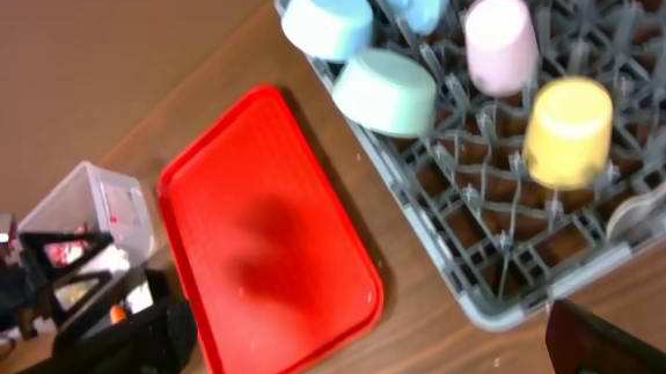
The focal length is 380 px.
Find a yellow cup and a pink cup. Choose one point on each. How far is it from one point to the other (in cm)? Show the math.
Yellow cup: at (570, 126), depth ≈ 31.2 cm
Pink cup: at (498, 26), depth ≈ 34.5 cm
Gap across the image ≈ 10.9 cm
Depth gap = 34.5 - 31.2 = 3.3 cm
Total distance = √(gap across the image² + depth gap²) = √(10.9² + 3.3²) = 11.4 cm
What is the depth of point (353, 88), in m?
0.380
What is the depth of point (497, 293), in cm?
39.8
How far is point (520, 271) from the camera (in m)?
0.393
